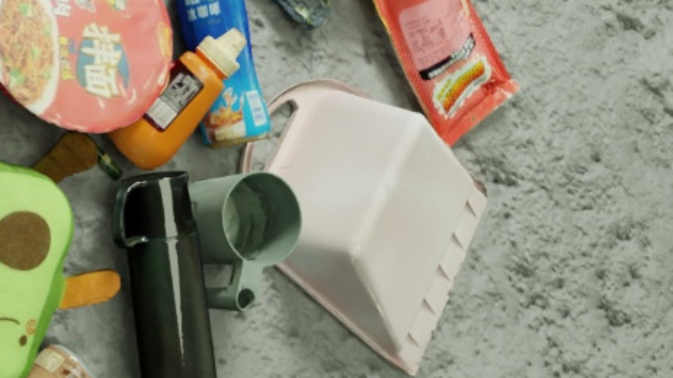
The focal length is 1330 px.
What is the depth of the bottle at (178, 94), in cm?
119.2
